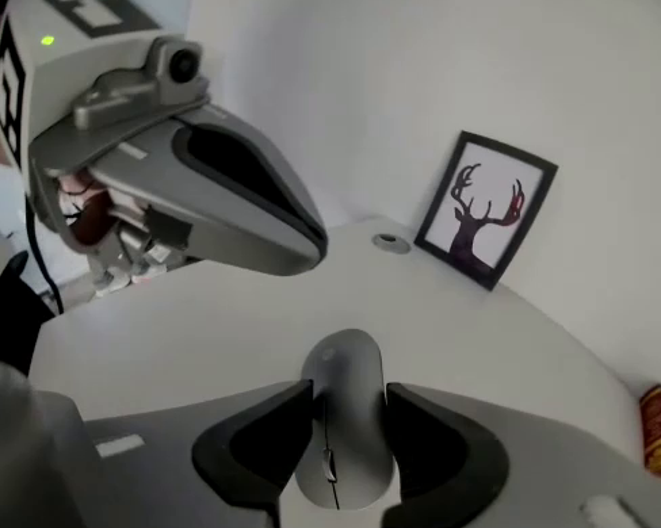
depth from camera for the white bench near 172,335
Give it in centimeters. -> 18.2
For my depth test, please say which of the spot at pixel 289,359 and the computer mouse near 343,425 is the farther object. -> spot at pixel 289,359
How far away from the viewer does the spot at pixel 337,301 sit in centimeters? -> 23.1
does the spot at pixel 308,348 exceed 9 cm in distance from the camera -> Yep.
So how far away from us is the spot at pixel 405,359 in this picture in centimeters? -> 17.2
